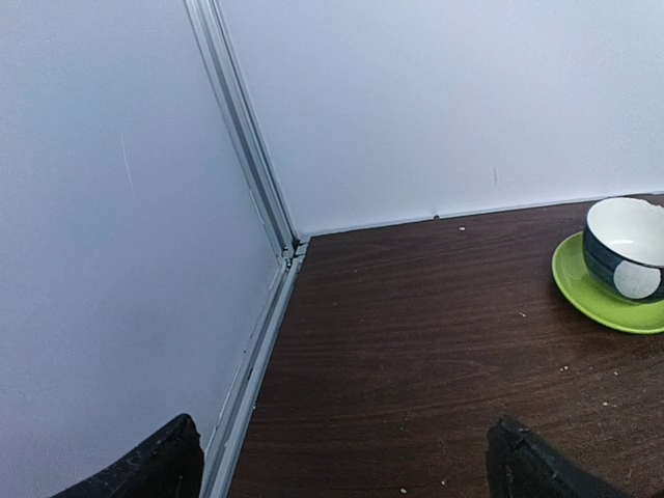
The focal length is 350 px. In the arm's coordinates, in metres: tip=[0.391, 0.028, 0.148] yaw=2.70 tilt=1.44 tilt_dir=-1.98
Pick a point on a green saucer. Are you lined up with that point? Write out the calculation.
Green saucer: pixel (616, 313)
Spot straight below the gripper: below the picture
Error right in the picture: about 0.212 m
Error up in the picture: about 0.123 m
Picture right, in the arm's axes = (cos(yaw), sin(yaw)) = (cos(2.70), sin(2.70)) = (-0.904, 0.427)
Picture up, in the arm's axes = (-sin(yaw), cos(yaw)) = (-0.427, -0.904)
Move = error right * picture right + error up * picture up = 0.212 * (-0.904, 0.427) + 0.123 * (-0.427, -0.904) = (-0.244, -0.021) m
Goal = tip + move = (0.391, 0.028) + (-0.244, -0.021) = (0.147, 0.007) m
Distance to move = sqrt((-0.244)^2 + (-0.021)^2) = 0.245 m
Lined up (within 0.02 m)? 0.245 >= 0.02, so no
